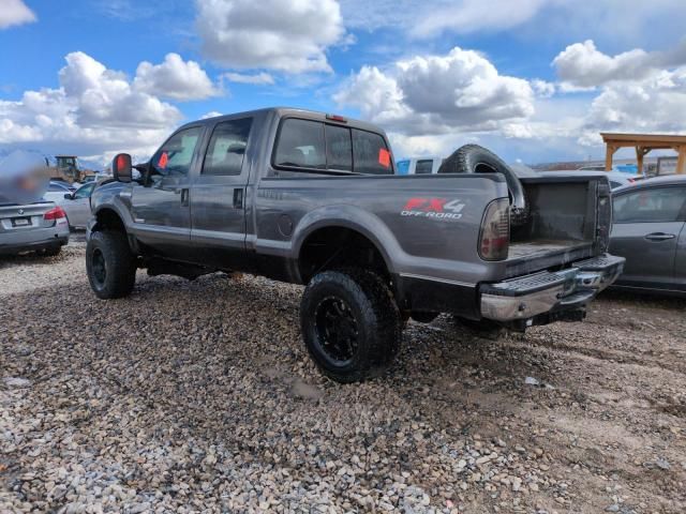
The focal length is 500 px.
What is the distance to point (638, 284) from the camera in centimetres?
535

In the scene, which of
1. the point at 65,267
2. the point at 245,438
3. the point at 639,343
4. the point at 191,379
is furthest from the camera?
the point at 65,267

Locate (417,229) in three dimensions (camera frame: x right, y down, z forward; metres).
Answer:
(0.43, -0.16, 2.90)

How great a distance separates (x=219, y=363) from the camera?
390 centimetres

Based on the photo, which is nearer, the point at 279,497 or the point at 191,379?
the point at 279,497

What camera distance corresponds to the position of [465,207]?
8.82 ft

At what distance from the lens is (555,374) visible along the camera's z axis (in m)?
3.69

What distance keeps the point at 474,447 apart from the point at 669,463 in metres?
0.98

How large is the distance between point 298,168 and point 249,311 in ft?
5.98

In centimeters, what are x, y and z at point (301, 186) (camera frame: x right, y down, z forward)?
(-30, -51, 359)

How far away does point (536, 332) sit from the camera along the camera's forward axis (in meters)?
4.61

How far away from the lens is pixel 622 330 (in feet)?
15.3

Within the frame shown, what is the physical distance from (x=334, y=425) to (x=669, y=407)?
2116mm

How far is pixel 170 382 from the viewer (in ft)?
11.7

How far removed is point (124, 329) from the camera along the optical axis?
469cm

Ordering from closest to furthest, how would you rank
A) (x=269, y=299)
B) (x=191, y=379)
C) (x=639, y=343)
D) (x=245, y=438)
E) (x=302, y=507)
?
(x=302, y=507), (x=245, y=438), (x=191, y=379), (x=639, y=343), (x=269, y=299)

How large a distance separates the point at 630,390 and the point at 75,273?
745cm

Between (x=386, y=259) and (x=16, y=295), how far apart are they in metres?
5.44

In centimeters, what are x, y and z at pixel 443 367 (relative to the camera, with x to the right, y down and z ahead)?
(77, 85, 380)

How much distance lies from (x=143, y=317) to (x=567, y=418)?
13.0 ft

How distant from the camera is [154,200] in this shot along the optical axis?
16.4 feet

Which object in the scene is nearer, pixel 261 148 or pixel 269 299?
pixel 261 148
